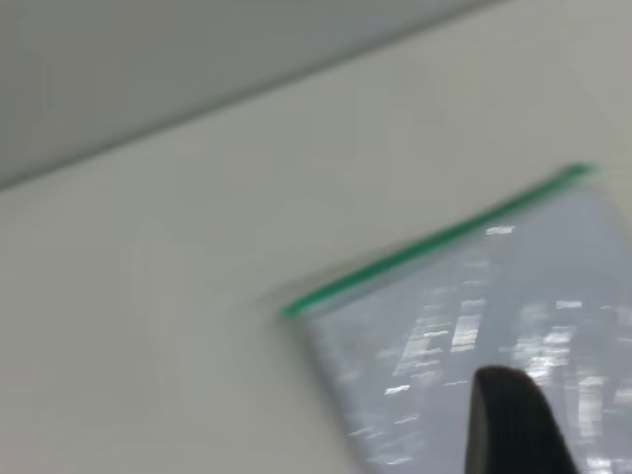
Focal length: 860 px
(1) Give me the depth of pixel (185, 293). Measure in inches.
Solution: 26.0 in
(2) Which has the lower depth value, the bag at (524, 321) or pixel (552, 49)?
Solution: The bag at (524, 321)
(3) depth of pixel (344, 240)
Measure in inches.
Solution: 27.7 in
